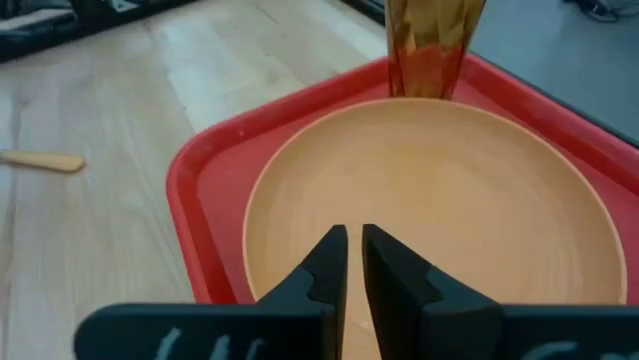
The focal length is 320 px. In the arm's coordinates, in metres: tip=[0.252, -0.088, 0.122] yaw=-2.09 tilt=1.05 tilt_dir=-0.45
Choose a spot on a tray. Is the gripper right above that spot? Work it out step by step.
Tray: pixel (221, 160)
Where the gripper would land: (360, 328)
Offset right in the image ≈ -0.127 m
Offset up in the image ≈ 0.164 m
Image right, in the arm's axes = (cos(yaw), sin(yaw)) = (cos(-2.09), sin(-2.09)) = (-0.496, -0.868)
Image up, in the arm's axes = (-sin(yaw), cos(yaw)) = (0.868, -0.496)
Move = offset right · image right + offset up · image up = -0.127 · (-0.496, -0.868) + 0.164 · (0.868, -0.496) = (0.205, 0.029) m
New position = tip + move = (0.252, -0.088) + (0.205, 0.029) = (0.457, -0.059) m
Length of the move = √(0.205² + 0.029²) = 0.207 m
Lined up (within 0.02 m)? 0.207 ≥ 0.02, so no
